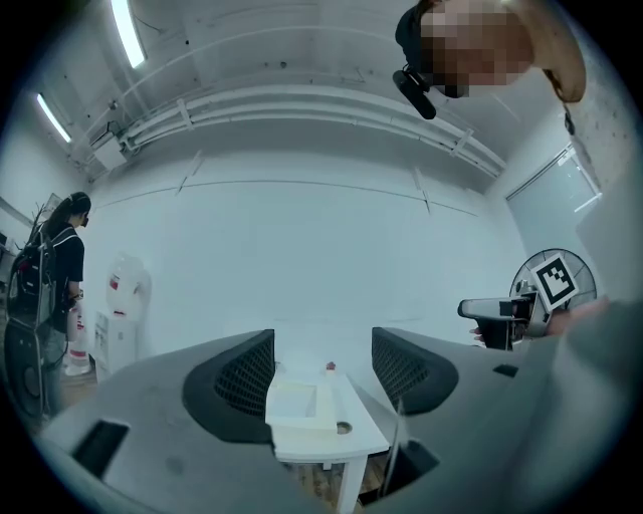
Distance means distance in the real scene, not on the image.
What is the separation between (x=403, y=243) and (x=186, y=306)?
64.36 inches

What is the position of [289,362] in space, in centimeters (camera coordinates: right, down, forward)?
(-19.1, 62.5, 75.9)

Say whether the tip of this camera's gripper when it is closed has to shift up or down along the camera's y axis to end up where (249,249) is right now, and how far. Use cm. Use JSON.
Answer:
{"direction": "up", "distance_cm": 9.3}

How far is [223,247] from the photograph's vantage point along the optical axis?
0.95 m

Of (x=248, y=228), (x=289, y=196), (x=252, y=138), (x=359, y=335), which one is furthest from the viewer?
(x=252, y=138)

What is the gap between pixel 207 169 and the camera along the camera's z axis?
1.18 metres

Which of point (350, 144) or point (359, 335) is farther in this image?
point (350, 144)

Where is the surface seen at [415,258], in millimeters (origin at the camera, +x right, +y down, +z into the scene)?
(710, 25, 1058)

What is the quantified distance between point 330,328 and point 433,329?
0.76 metres

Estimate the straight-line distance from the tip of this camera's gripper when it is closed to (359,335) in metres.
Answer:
0.88

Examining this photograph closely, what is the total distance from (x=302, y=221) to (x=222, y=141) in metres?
1.56

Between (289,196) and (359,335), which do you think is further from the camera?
(289,196)

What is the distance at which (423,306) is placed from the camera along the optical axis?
936 mm

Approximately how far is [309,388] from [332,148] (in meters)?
1.92

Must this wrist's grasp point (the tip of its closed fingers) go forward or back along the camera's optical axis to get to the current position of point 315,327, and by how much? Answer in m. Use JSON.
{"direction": "forward", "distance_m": 0.734}

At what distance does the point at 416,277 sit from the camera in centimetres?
100.6

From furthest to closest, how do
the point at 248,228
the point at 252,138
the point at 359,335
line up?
the point at 252,138
the point at 248,228
the point at 359,335

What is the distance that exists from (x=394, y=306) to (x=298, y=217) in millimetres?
913

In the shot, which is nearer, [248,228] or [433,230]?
[248,228]

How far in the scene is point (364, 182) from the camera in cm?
125.8

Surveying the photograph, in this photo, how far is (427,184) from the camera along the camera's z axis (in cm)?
137.7

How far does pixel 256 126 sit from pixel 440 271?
2.52m

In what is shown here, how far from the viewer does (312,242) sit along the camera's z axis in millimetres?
1027

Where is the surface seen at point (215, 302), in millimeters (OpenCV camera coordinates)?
(-687, 304, 828)

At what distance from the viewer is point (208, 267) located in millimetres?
896

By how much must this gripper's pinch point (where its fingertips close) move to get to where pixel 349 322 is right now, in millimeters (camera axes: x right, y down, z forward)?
(151, 358, 759)

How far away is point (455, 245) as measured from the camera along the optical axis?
1150mm
